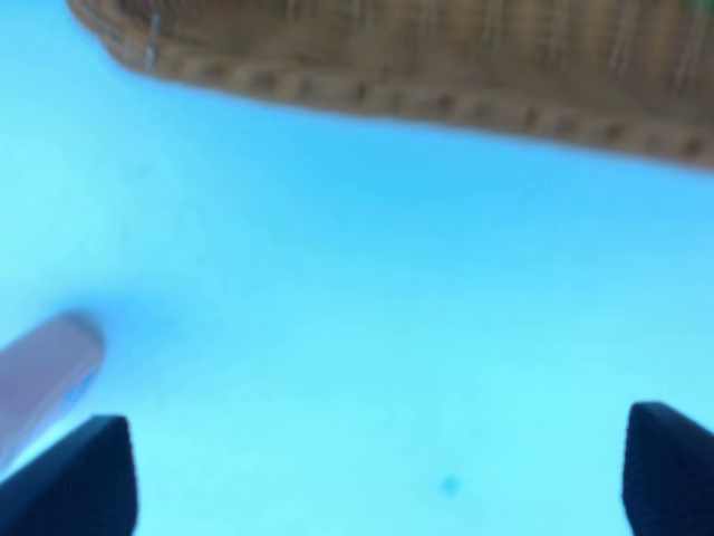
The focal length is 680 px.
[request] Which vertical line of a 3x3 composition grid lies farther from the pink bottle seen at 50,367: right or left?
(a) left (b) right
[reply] (b)
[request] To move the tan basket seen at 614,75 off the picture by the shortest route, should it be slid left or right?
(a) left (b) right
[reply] (b)
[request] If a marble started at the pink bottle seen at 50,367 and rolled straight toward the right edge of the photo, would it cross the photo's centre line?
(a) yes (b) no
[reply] (a)
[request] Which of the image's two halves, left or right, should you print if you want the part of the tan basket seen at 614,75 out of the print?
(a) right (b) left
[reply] (b)
